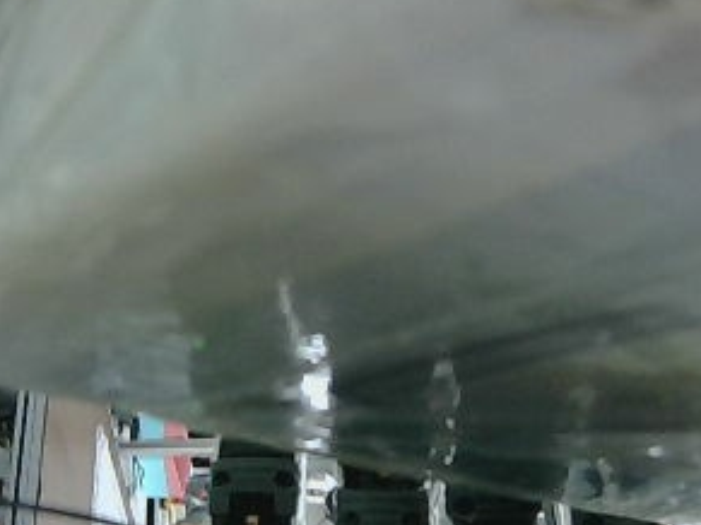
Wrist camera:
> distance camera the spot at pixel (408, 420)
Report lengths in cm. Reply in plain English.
It's about 12.5cm away.
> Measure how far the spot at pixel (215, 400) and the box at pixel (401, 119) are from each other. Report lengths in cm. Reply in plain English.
Approximately 5.3cm.
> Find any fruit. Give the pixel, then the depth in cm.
I can't see the fruit here.
